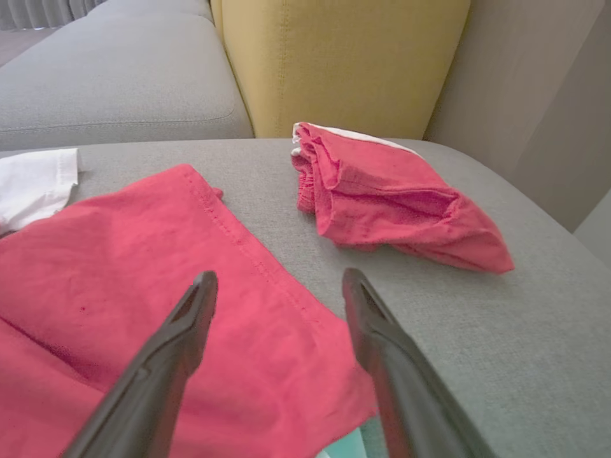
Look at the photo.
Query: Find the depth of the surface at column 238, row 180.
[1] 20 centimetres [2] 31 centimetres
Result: [2] 31 centimetres
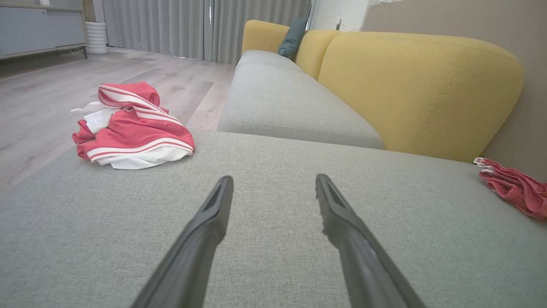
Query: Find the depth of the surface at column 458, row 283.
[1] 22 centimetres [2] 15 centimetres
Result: [1] 22 centimetres
